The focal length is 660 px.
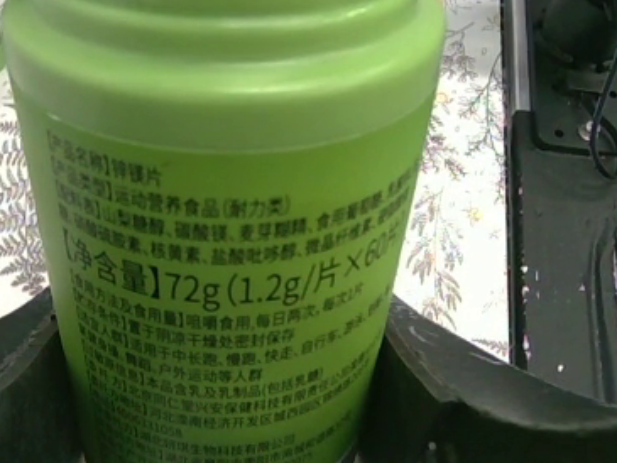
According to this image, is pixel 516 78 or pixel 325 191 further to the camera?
pixel 516 78

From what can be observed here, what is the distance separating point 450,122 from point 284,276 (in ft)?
1.448

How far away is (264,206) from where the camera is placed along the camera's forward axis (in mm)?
64

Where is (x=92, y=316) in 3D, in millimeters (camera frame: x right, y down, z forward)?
(-27, 11, 79)

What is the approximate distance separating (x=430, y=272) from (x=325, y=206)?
384mm

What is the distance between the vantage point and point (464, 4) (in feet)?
1.767

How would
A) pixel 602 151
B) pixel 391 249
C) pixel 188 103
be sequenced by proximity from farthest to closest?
pixel 602 151, pixel 391 249, pixel 188 103

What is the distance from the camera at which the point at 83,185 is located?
2.57 inches

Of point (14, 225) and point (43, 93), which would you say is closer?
point (43, 93)

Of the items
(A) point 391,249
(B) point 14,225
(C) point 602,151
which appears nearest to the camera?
(A) point 391,249

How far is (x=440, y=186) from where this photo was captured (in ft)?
1.536

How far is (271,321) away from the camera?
0.243 ft

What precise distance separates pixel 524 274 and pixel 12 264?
1.098 ft

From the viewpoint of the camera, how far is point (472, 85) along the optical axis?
506mm

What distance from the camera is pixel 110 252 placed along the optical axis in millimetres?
70

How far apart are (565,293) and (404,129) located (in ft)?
1.338

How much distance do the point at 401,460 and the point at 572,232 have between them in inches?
15.70

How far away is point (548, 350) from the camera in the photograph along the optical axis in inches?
16.79

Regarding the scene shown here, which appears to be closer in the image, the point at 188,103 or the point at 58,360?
the point at 188,103

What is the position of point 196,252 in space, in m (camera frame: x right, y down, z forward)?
(-0.011, 0.002, 0.067)

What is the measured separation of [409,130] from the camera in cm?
7.0

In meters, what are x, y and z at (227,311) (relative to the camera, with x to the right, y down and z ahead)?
(-0.009, 0.009, 0.072)

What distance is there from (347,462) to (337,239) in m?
0.054
